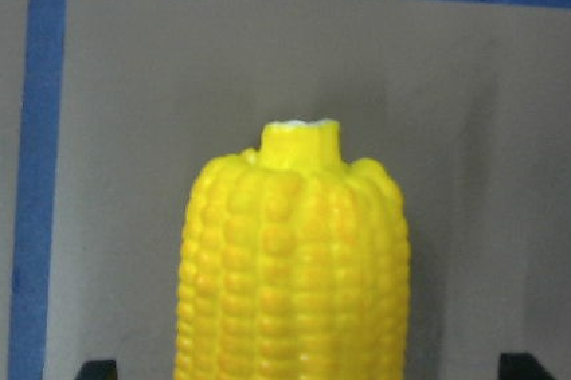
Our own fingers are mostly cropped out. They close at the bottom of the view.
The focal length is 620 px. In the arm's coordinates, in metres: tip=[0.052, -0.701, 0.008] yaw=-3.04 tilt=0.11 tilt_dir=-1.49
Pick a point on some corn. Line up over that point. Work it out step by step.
Corn: pixel (296, 293)
Spot straight below the gripper: (304, 371)
Error right in the image ≈ -0.003 m
Error up in the image ≈ 0.029 m
Image right, in the arm's axes = (cos(yaw), sin(yaw)) = (cos(-3.04), sin(-3.04)) = (-0.995, -0.101)
Image up, in the arm's axes = (-sin(yaw), cos(yaw)) = (0.101, -0.995)
Move = error right · image right + error up · image up = -0.003 · (-0.995, -0.101) + 0.029 · (0.101, -0.995) = (0.006, -0.029) m
Goal = tip + move = (0.052, -0.701) + (0.006, -0.029) = (0.058, -0.730) m
Distance to move = √(0.006² + (-0.029)²) = 0.030 m
Lined up to begin with (within 0.02 m)? 0.030 ≥ 0.02, so no
